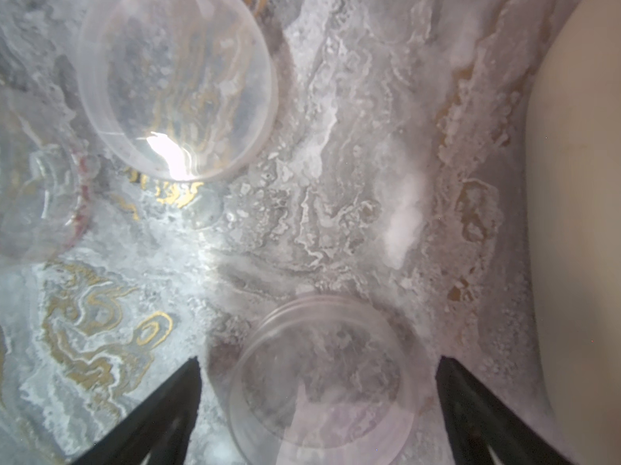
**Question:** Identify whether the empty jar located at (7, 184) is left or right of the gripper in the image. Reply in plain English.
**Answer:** For the empty jar located at (7, 184), it's left.

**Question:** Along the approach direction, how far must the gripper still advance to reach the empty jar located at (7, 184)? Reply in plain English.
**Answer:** That'd be 0.023 m.

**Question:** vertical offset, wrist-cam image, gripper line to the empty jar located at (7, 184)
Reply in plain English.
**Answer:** 0.059 m up in the tool frame.

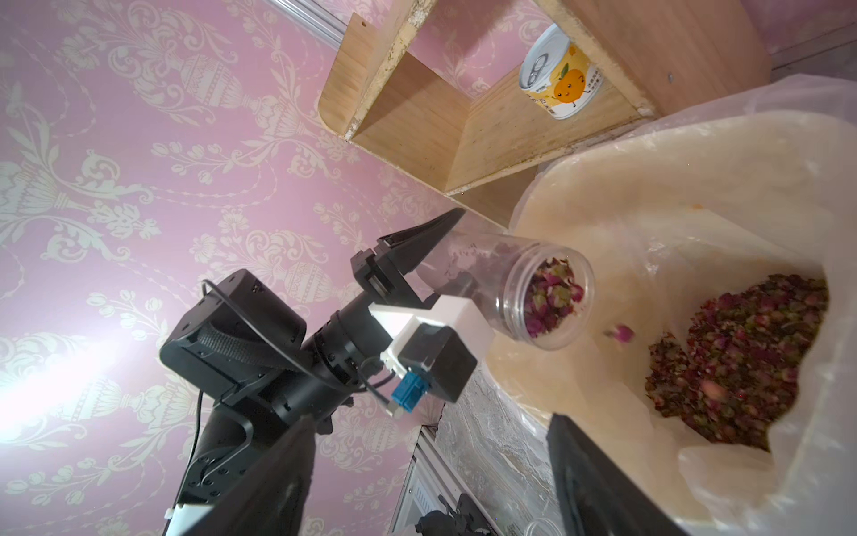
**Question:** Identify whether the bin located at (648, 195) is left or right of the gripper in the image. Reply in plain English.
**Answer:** For the bin located at (648, 195), it's right.

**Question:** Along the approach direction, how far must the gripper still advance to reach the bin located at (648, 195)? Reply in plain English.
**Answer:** That'd be 0.208 m.

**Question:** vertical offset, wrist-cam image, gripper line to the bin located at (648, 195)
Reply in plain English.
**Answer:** 0.017 m up in the tool frame.

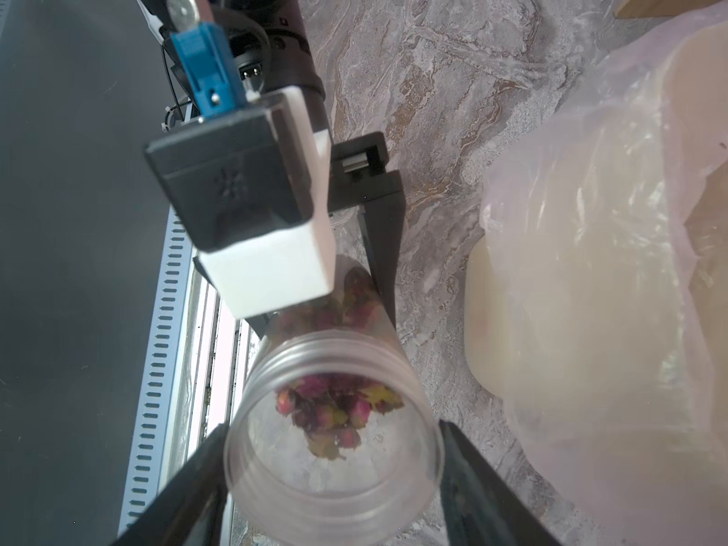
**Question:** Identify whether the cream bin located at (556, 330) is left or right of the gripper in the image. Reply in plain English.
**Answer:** For the cream bin located at (556, 330), it's right.

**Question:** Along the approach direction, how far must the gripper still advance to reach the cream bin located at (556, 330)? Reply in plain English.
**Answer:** That'd be 0.067 m.

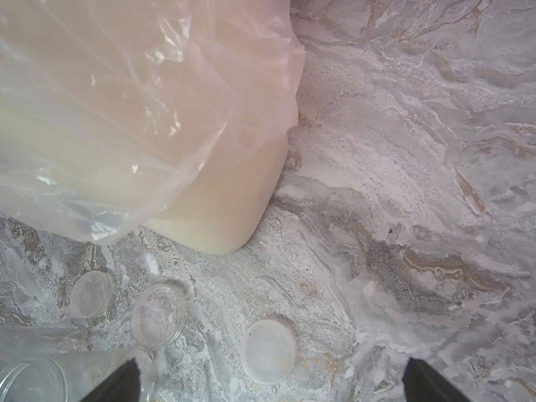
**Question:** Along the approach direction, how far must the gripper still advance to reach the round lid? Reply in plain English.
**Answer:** That'd be 0.129 m.

